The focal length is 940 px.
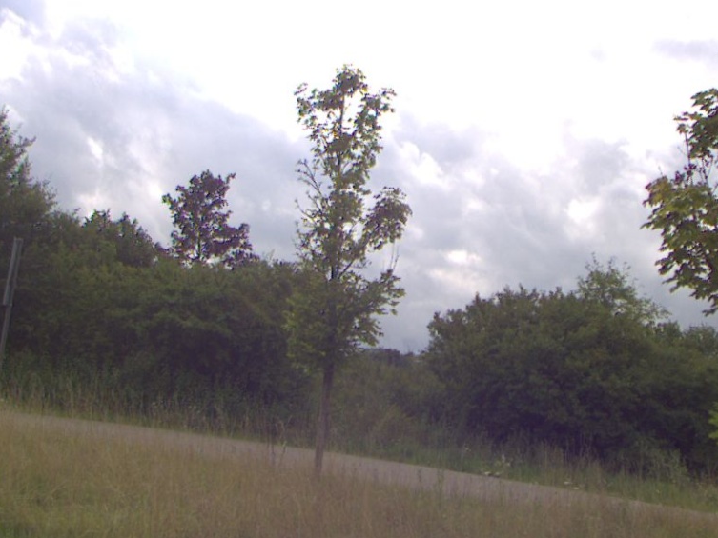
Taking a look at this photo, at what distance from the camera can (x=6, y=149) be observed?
84.7ft

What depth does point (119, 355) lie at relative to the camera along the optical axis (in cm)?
2667

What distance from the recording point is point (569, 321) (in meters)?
27.4

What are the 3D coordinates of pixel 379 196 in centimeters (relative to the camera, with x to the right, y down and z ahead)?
(29, -92, 1276)

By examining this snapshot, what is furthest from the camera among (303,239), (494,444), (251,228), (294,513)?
(251,228)

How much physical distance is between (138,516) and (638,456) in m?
19.5

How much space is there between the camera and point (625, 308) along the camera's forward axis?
2811cm

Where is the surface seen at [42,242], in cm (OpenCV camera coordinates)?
(-916, -69, 2771)

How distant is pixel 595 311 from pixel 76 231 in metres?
15.4

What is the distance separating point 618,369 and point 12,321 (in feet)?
56.5

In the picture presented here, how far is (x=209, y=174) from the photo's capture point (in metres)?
35.5

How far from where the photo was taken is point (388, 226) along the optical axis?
1314 cm

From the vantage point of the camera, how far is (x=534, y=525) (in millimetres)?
10486

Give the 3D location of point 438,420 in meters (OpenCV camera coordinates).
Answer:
(2.35, 4.31, 27.53)

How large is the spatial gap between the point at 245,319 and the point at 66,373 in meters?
5.03

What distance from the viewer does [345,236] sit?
1255 cm

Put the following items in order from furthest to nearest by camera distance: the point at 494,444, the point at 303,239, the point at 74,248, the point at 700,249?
1. the point at 74,248
2. the point at 494,444
3. the point at 303,239
4. the point at 700,249

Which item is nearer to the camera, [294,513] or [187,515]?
[187,515]

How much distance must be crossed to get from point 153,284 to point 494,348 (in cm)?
982

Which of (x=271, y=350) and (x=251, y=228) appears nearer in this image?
(x=271, y=350)

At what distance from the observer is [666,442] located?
24336 millimetres

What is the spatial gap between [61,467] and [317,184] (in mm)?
5237

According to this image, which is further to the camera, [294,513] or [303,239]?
[303,239]
